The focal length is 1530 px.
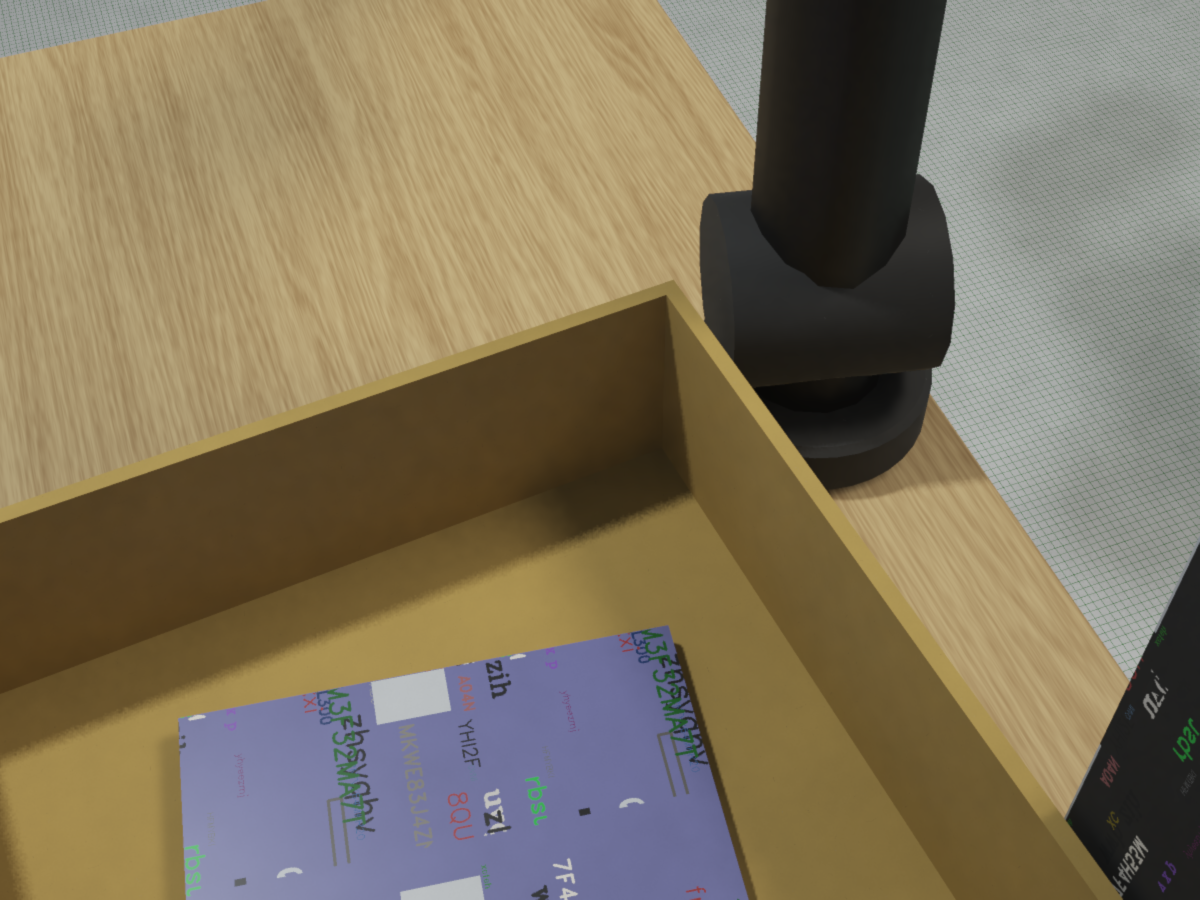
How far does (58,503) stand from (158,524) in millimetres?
51

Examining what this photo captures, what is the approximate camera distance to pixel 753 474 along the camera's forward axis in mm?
723

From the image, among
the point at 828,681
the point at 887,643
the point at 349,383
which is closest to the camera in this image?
the point at 887,643

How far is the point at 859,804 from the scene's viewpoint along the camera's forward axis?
70.1 centimetres

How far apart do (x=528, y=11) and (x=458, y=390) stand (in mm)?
478

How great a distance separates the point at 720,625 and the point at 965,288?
111.7cm

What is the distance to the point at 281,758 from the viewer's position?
0.703m

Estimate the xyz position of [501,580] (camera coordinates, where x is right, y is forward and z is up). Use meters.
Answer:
(-0.051, 0.784, -0.067)

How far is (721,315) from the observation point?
0.779 meters

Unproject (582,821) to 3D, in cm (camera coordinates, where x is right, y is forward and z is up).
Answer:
(-0.8, 68.1, -16.6)

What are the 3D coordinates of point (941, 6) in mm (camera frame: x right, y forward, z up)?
(145, 647, 188)

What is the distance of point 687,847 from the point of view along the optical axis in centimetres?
67.3

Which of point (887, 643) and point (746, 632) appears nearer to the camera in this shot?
point (887, 643)

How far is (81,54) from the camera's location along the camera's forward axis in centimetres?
108.5

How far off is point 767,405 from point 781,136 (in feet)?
0.560

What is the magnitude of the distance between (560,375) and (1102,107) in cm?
146.9

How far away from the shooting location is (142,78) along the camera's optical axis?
106.6 centimetres

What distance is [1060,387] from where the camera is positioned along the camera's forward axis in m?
1.681

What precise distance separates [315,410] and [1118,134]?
1.537m

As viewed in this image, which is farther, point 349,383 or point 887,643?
point 349,383

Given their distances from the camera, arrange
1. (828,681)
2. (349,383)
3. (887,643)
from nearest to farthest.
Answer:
1. (887,643)
2. (828,681)
3. (349,383)

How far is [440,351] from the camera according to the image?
2.931ft
